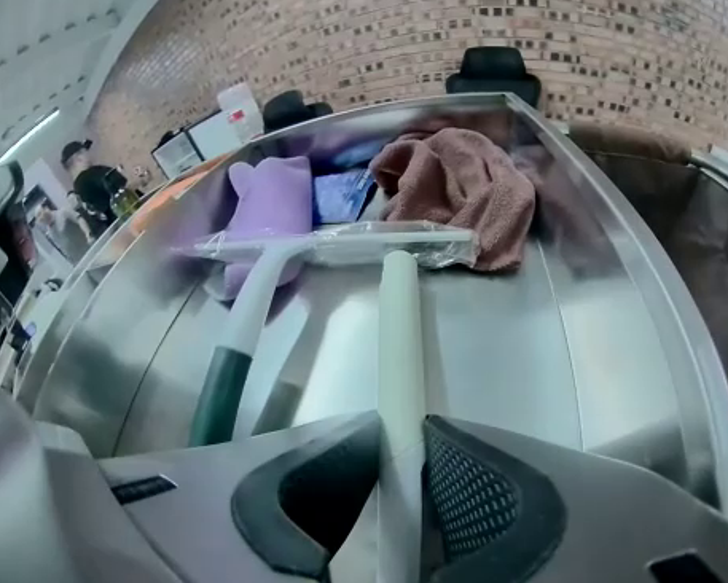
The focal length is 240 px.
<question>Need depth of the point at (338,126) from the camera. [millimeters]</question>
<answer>270mm</answer>
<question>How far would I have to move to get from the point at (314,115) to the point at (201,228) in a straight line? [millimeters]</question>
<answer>1529mm</answer>
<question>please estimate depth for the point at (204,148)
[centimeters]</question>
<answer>235.9cm</answer>
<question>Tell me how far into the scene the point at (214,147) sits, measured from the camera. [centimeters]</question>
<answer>238.1cm</answer>
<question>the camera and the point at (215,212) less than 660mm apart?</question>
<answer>yes</answer>
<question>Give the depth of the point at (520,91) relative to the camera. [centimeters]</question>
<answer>105.6cm</answer>
